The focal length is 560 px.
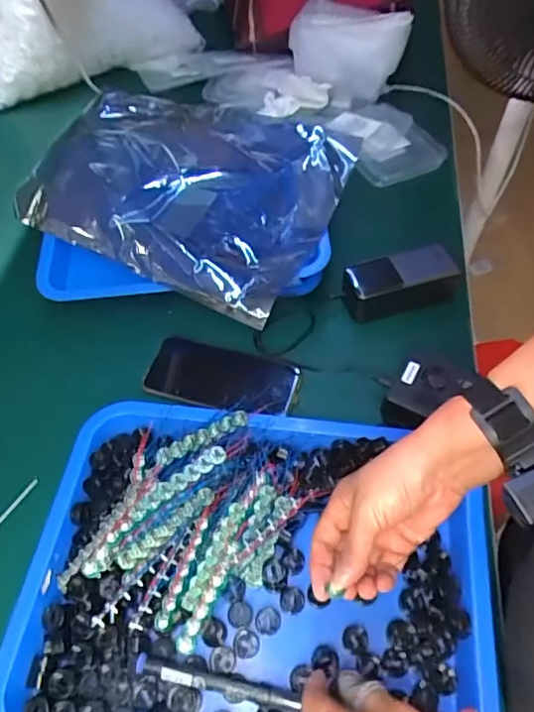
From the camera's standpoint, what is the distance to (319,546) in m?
0.430

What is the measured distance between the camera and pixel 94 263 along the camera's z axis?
631 millimetres

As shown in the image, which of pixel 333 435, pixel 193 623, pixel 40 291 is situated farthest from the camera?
pixel 40 291

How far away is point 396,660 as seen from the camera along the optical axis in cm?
45.8

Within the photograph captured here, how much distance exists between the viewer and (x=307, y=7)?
2.535 ft

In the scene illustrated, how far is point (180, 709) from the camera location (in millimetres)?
434

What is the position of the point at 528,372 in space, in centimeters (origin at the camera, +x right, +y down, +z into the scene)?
(17.9, 1.1, 38.6)

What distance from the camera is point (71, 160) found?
0.682m

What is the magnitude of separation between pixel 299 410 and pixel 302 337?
3.62 inches

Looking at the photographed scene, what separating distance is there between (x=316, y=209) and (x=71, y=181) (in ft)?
0.992

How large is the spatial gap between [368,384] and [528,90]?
0.464 m

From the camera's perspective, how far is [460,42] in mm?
704

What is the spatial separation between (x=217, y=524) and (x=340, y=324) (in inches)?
10.93

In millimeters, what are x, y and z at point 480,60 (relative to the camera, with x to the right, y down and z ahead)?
(272, -376, 717)

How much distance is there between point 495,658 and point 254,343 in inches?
14.80

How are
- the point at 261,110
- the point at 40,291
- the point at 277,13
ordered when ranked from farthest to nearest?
1. the point at 261,110
2. the point at 277,13
3. the point at 40,291

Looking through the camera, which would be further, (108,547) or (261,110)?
(261,110)

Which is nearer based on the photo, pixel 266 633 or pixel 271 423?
pixel 266 633

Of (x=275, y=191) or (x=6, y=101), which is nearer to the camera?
(x=275, y=191)

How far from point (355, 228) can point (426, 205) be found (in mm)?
121

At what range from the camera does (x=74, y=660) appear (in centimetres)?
45.4

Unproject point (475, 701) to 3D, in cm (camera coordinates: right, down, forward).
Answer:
(15.7, 25.9, 42.2)

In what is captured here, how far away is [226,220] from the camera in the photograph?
654 mm
